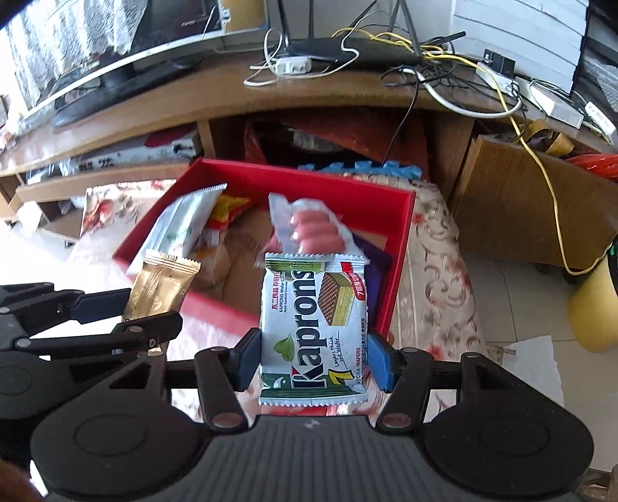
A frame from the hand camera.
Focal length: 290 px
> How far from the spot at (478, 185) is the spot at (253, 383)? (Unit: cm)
~39.8 cm
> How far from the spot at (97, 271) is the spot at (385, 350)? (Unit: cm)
~40.4 cm
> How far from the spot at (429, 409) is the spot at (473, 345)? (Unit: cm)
~8.2 cm
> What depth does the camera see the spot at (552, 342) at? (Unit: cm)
I'd estimate 48.1 cm.
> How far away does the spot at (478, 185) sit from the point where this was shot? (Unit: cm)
About 36.4 cm.
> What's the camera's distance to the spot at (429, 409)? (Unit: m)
Approximately 0.225 m.
